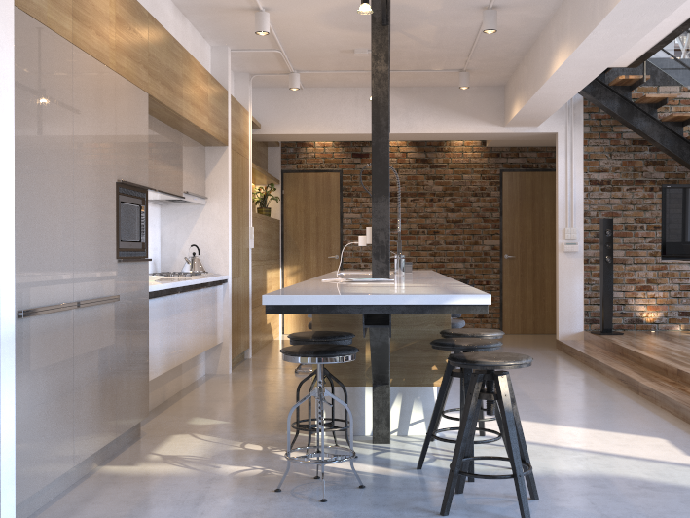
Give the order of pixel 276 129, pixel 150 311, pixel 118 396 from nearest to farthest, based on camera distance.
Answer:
1. pixel 118 396
2. pixel 150 311
3. pixel 276 129

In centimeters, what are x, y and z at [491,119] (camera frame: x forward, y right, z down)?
(935, 160, -152)

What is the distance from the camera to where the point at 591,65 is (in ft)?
20.5

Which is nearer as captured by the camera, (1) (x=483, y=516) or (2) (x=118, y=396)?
(1) (x=483, y=516)

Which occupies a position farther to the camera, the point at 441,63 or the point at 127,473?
the point at 441,63

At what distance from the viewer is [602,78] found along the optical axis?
8.75 m

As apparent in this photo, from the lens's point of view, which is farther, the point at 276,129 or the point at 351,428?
the point at 276,129

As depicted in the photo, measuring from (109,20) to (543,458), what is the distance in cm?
313

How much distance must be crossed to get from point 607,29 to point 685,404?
2.38 m

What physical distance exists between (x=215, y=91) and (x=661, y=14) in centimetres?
357

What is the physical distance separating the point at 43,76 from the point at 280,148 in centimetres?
772

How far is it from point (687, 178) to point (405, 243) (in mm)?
3571

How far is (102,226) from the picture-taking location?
14.0ft

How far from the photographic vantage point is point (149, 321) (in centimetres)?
527

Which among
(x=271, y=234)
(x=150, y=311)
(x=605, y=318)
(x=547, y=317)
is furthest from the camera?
(x=547, y=317)

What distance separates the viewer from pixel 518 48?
7.59m

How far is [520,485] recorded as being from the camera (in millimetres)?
3395

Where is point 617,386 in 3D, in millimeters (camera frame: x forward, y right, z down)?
(6755, 2151, 1002)

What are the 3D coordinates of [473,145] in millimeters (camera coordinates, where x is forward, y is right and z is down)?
(11101, 1662, -1467)

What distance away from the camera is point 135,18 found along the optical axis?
4.82m

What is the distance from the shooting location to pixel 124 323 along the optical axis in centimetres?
460

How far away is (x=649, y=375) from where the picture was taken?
6.62m

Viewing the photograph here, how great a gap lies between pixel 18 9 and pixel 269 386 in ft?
13.6
